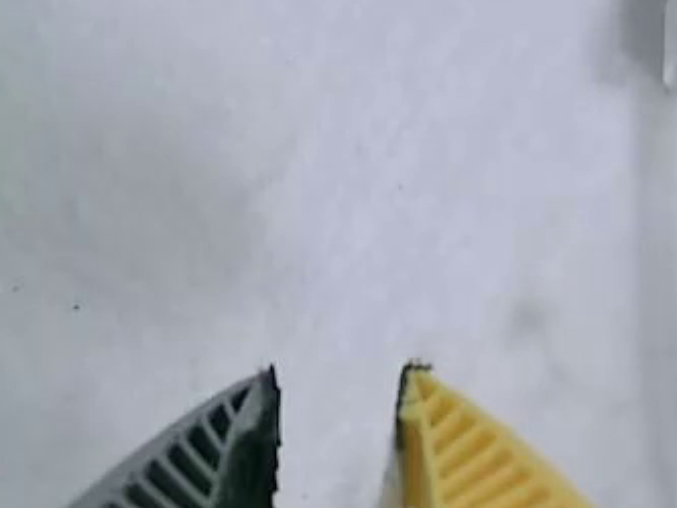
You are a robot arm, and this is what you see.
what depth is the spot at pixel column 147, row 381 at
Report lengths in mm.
188
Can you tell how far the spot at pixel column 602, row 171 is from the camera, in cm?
21.1
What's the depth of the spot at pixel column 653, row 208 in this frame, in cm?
21.1
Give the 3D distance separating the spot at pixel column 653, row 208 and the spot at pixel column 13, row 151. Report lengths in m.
0.143
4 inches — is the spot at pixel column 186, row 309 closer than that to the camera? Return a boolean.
false
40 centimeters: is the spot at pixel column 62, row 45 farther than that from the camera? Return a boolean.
false
